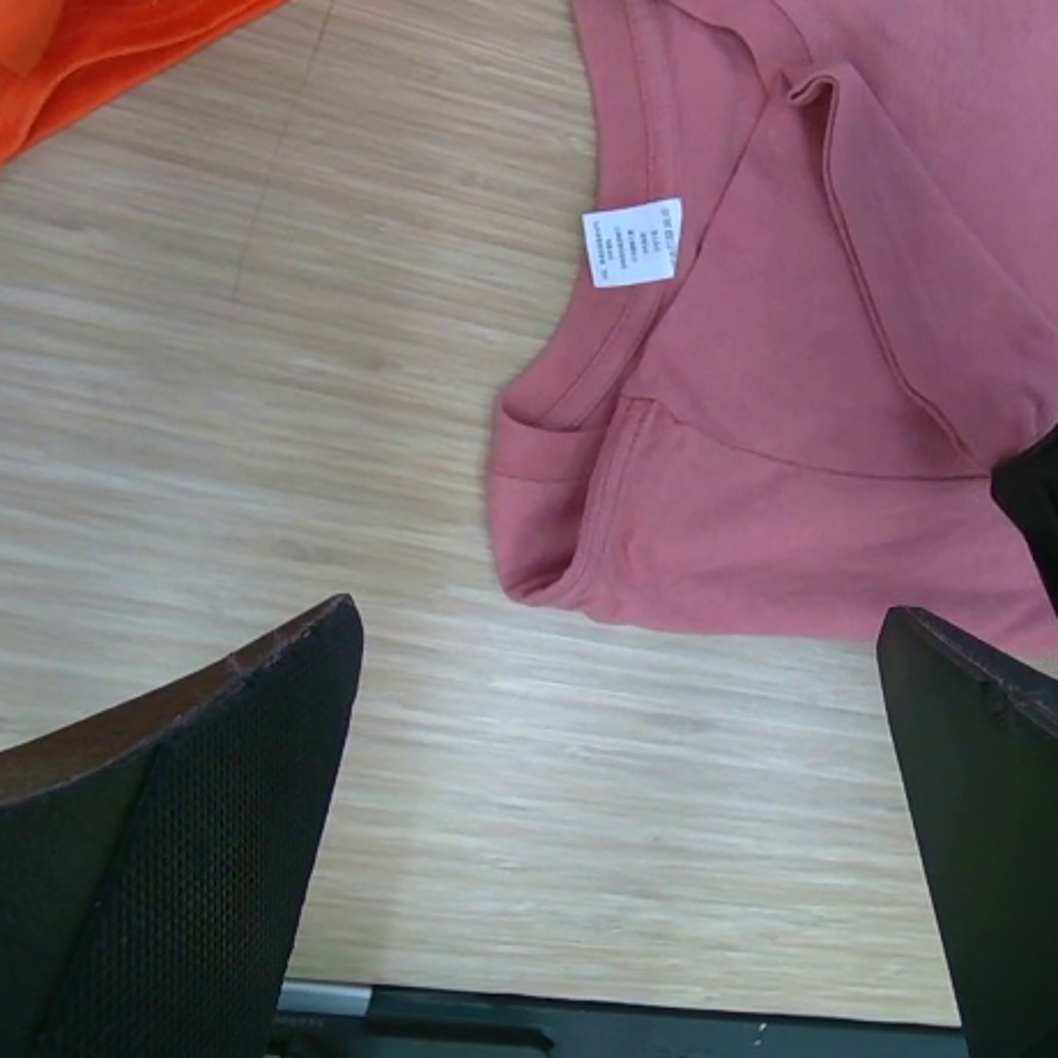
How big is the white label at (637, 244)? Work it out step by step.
True size ≈ 3.3 cm
Edge pixels: (587, 253), (680, 237)
Apparent size = √((680 − 587)² + (253 − 237)²) = 94 px
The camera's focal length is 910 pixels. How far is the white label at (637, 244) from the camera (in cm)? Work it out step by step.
Depth = focal length × true size ÷ apparent size = 910 × 3.3 ÷ 94 = 31.9 cm
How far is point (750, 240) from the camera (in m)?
0.330
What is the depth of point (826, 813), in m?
0.359
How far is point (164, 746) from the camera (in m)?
0.086
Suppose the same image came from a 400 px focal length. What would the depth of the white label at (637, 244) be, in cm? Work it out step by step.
Depth = focal length × true size ÷ apparent size = 400 × 3.3 ÷ 94 = 14.0 cm
